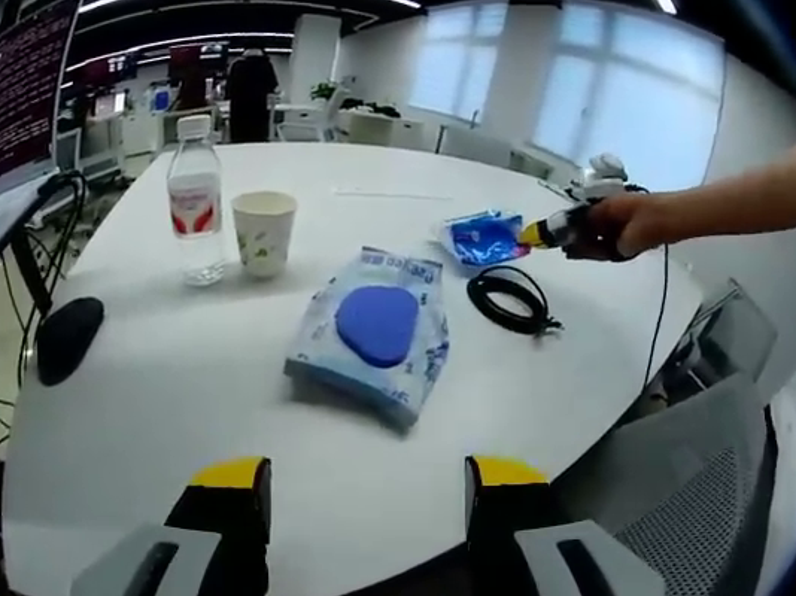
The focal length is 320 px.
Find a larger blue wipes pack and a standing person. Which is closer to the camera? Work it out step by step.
Larger blue wipes pack: pixel (374, 330), depth ≈ 27.5 cm
Standing person: pixel (246, 99), depth ≈ 200.2 cm
Compare the depths: 27.5 < 200.2
Answer: larger blue wipes pack
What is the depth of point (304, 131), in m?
2.25
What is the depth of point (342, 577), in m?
0.13
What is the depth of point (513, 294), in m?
0.39
